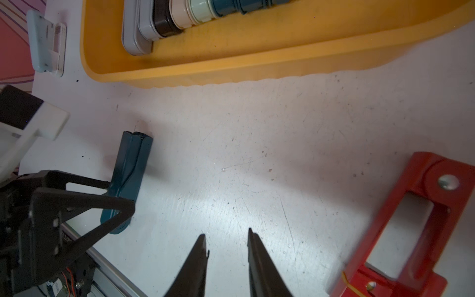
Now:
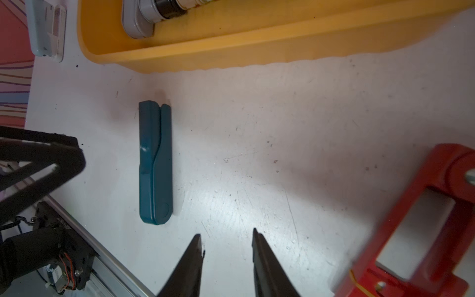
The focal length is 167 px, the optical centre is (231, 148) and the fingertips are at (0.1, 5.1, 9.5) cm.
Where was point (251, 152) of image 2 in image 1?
[247, 162]
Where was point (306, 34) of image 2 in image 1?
[293, 59]
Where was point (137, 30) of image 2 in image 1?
[137, 48]
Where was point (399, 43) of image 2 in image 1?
[377, 62]
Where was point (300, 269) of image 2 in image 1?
[297, 273]
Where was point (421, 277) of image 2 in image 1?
[407, 275]
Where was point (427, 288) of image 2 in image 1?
[412, 286]
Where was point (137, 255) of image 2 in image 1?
[138, 264]
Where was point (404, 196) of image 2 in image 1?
[388, 200]
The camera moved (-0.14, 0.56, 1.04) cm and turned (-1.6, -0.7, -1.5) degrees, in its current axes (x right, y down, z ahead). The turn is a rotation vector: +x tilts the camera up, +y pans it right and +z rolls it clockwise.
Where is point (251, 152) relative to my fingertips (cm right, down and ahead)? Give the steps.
In image 1: (247, 162)
Lens distortion: small
Without the rotation = (247, 162) rotated by (1.6, 0.7, 1.5) degrees = (249, 158)
Parallax in y = 158 - 152 = 6 px, too small to triangulate
Estimated depth: about 18.5 cm
Right of the camera = (x - centre x) * depth / focal length = (251 - 231) * 18.5 / 167 = 2.2 cm
Down from the camera = (y - centre y) * depth / focal length = (152 - 148) * 18.5 / 167 = 0.4 cm
Offset = (right, down, depth) - fingertips = (2.2, 0.4, 18.5) - (0.1, 5.1, 9.5) = (2.1, -4.7, 9.0) cm
Between the fingers? no
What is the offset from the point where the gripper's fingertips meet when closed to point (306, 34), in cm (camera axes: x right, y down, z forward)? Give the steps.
In image 1: (293, 59)
Lens distortion: small
Without the rotation = (293, 59) rotated by (1.6, 0.7, 1.5) degrees = (299, 54)
Parallax in y = 54 - 34 = 20 px
Pixels from centre = 54 - 148 = -94 px
Depth = (focal length * move down - pixels from centre * move ahead) / parallax = (167 * 0.56 - (-94) * 1.04) / 20 = (93.52 - (-97.76)) / 20 = 191.28 / 20 = 9.6 cm
Right of the camera: about 4.3 cm
Down from the camera: about -6.1 cm
Offset = (right, down, depth) - fingertips = (4.3, -6.1, 9.6) - (0.1, 5.1, 9.5) = (4.2, -11.2, 0.1) cm
Between the fingers? no
